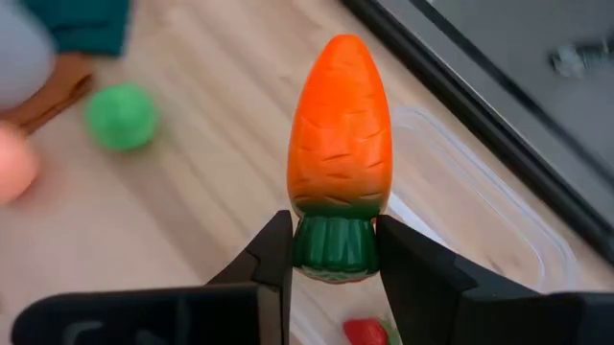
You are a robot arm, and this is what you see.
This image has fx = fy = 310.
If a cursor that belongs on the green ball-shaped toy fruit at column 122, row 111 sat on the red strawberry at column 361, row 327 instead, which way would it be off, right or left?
right
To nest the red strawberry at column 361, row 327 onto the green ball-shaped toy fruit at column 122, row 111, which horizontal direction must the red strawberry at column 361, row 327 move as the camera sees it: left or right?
left
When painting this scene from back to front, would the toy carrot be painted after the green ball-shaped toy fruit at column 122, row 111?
yes
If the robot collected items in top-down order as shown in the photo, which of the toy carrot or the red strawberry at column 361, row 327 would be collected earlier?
the toy carrot
